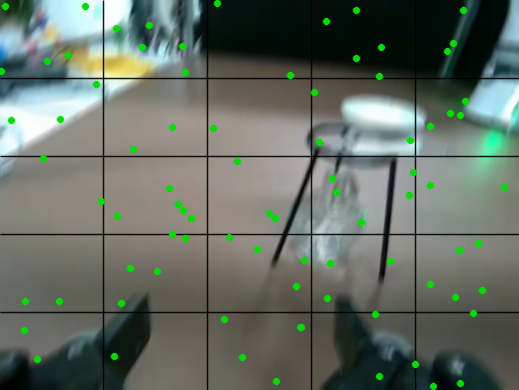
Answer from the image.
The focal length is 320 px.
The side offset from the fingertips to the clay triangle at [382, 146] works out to 10.3 centimetres right.
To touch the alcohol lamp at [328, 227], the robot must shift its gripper 7.3 centimetres right, 0.2 centimetres up and 16.4 centimetres forward.
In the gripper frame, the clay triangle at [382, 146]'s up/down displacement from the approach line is 8.0 centimetres up.
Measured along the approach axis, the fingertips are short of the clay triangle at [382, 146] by 10.6 centimetres.
